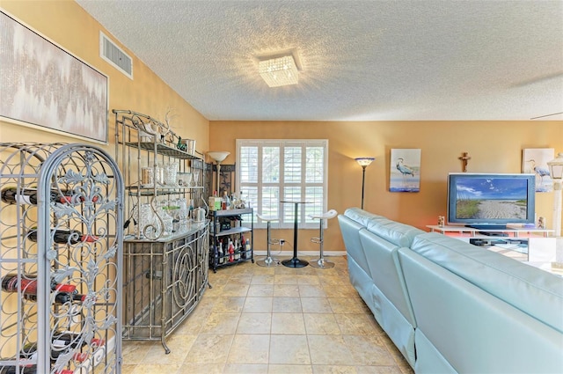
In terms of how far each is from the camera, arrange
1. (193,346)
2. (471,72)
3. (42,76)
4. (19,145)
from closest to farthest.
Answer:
(19,145), (42,76), (193,346), (471,72)

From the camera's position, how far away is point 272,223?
447 centimetres

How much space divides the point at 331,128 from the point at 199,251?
10.3ft

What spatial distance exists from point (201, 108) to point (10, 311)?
10.3ft

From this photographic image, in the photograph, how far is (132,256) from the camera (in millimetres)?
2021

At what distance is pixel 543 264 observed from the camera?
303 centimetres

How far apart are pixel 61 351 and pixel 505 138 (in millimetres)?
6159

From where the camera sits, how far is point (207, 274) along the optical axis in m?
2.96

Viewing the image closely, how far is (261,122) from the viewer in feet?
14.6

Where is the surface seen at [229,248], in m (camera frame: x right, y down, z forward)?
(-0.84, 0.99, 3.87)

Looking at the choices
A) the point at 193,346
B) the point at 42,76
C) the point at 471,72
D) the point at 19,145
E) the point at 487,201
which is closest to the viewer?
the point at 19,145

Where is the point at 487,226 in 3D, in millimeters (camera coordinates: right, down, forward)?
(3418, 656, 3990)

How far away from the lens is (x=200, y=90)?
299 centimetres

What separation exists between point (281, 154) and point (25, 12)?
3.46 meters

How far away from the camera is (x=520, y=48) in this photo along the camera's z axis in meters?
2.04

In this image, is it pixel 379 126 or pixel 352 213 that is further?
pixel 379 126

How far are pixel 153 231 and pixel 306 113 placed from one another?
2.93m

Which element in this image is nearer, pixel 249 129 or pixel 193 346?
pixel 193 346

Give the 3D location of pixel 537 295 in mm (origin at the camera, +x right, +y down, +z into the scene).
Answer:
(913, 387, 860)

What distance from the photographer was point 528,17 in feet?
5.43

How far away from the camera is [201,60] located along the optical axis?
2.27m

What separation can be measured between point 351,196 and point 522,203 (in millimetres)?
2712

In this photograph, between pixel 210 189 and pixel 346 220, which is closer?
pixel 346 220
